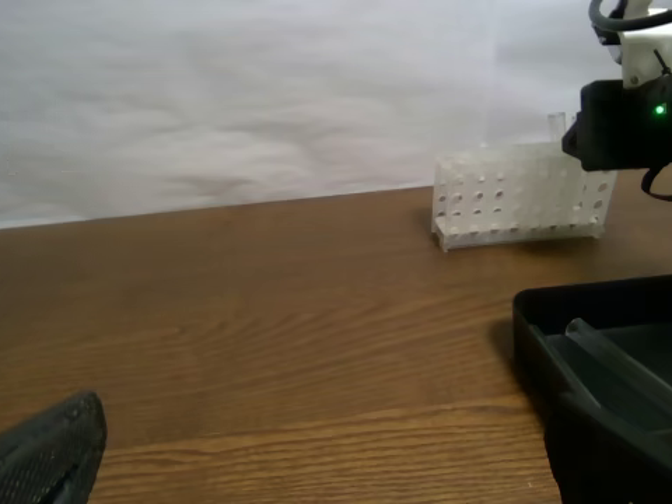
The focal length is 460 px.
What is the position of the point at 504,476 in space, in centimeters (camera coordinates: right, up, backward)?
(9.9, -13.2, -26.7)

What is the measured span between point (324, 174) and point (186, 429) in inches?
15.95

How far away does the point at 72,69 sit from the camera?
1.711 feet

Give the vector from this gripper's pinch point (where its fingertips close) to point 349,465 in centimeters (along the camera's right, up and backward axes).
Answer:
(1.1, -9.5, -18.1)

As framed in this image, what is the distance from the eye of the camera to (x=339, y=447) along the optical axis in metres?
0.288

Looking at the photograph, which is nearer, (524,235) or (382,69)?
(524,235)

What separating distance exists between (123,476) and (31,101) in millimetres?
474

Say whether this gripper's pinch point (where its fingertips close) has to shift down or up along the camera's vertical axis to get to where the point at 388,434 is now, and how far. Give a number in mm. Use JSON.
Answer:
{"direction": "down", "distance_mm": 83}

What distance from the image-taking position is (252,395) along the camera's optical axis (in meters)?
0.329

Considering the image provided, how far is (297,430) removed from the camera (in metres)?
0.301

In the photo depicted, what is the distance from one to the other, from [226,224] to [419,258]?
0.828 ft

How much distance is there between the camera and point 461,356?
355 mm

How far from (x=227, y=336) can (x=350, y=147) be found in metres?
0.331

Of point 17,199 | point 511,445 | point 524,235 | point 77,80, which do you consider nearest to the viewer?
point 511,445

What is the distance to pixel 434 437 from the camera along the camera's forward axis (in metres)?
0.292

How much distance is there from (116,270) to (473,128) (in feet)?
1.601

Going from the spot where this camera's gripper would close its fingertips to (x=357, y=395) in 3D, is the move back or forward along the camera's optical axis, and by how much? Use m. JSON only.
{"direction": "forward", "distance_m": 0.229}

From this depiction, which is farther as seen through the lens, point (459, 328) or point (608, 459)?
point (459, 328)

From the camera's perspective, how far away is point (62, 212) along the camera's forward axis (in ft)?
1.990

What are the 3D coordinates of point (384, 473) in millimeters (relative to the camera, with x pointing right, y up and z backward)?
(29, -133, -271)

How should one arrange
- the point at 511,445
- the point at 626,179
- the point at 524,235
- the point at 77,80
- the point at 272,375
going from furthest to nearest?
1. the point at 626,179
2. the point at 77,80
3. the point at 524,235
4. the point at 272,375
5. the point at 511,445

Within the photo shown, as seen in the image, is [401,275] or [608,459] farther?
[401,275]

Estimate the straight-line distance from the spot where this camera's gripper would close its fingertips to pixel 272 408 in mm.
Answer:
237

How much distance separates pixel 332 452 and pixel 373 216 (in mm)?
346

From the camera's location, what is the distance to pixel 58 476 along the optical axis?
8.3 cm

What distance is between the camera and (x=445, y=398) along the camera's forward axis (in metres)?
0.319

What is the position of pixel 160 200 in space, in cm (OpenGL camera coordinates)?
(-24.3, 7.1, -61.8)
